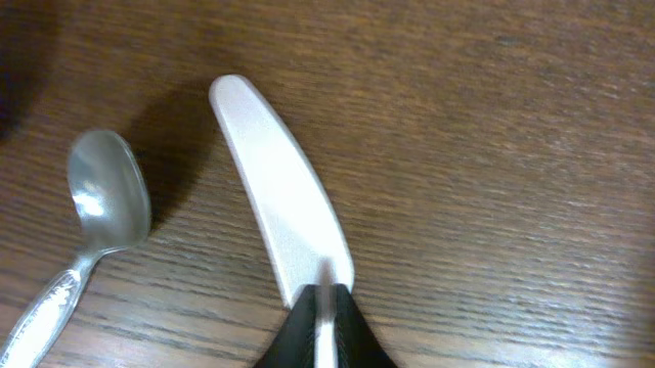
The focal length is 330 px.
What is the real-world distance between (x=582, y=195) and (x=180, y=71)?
0.126 m

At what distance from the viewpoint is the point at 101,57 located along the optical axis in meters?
0.100

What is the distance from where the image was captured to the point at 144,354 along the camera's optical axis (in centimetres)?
10.7

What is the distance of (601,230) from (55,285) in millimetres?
171

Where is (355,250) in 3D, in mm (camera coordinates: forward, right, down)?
(102, 8, 20)

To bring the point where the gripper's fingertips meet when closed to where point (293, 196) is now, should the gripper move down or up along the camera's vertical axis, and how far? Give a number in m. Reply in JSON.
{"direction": "up", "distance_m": 0.030}

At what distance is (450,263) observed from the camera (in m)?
0.101

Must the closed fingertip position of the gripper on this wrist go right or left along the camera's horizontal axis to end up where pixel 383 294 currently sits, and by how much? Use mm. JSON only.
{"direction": "right", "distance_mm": 18}

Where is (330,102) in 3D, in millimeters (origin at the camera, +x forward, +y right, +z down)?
(99, 0, -24)

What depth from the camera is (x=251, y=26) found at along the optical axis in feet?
0.321

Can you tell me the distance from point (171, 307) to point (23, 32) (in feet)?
0.314

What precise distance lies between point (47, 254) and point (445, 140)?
0.130 m

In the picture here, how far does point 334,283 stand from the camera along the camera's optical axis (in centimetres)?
10.0

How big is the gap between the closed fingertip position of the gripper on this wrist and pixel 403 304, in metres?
0.026

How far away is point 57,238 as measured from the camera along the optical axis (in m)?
0.105

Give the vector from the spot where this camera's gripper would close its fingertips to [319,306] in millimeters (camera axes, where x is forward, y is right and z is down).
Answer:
(4, -2, 3)

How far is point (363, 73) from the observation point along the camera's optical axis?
98 mm

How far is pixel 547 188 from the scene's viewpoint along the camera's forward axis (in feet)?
0.323

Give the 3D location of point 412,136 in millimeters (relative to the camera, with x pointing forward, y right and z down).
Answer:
(99, 25, -14)

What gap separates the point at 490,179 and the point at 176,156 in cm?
9.5

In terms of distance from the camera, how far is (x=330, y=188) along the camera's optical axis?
0.331ft

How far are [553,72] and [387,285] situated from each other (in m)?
0.080
